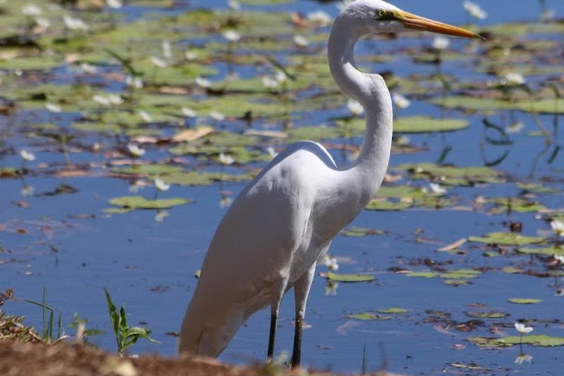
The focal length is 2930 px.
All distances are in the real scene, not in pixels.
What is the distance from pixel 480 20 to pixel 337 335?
9975mm

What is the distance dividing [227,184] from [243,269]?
182 inches

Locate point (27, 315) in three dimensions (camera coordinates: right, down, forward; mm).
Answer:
(-968, 486, 11148)

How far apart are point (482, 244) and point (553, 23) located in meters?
8.29

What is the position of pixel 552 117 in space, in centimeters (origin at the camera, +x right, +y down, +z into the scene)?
(151, -40, 1632)

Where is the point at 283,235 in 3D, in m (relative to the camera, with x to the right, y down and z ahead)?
(0.01, 0.15, 9.40)

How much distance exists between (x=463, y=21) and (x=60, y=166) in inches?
237

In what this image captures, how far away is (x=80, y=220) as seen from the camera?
13382mm

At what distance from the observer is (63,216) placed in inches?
531

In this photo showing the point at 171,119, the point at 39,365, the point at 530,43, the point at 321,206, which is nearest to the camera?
the point at 39,365

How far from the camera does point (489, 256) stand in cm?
1211

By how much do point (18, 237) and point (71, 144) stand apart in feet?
8.92

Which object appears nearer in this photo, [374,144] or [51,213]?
[374,144]

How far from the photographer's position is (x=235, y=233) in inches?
380

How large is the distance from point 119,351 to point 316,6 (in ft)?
44.6

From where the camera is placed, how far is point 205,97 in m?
17.0

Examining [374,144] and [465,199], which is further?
[465,199]

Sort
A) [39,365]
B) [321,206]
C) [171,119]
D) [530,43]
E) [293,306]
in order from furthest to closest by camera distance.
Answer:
[530,43] → [171,119] → [293,306] → [321,206] → [39,365]

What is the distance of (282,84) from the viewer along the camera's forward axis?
649 inches

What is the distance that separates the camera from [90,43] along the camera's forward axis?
1920 centimetres

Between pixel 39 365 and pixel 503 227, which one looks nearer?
pixel 39 365

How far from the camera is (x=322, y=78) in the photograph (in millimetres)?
17594

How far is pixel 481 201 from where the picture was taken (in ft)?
44.3
